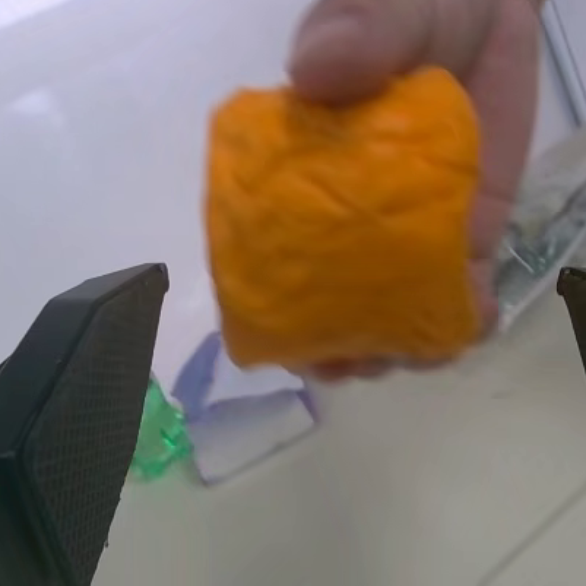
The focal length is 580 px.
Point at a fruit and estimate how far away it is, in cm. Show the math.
Pixel: (344, 217)
Edge pixels: (205, 233), (472, 209)
Apparent span = sqrt((472 - 205)**2 + (233 - 209)**2) = 268 px
Real span ~ 5.0 cm
Distance from the camera = focal length * real span / apparent span = 580 * 5.0 / 268 = 10.8 cm
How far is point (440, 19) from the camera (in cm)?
13.3
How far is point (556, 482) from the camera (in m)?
0.288
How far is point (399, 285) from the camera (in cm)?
10.6
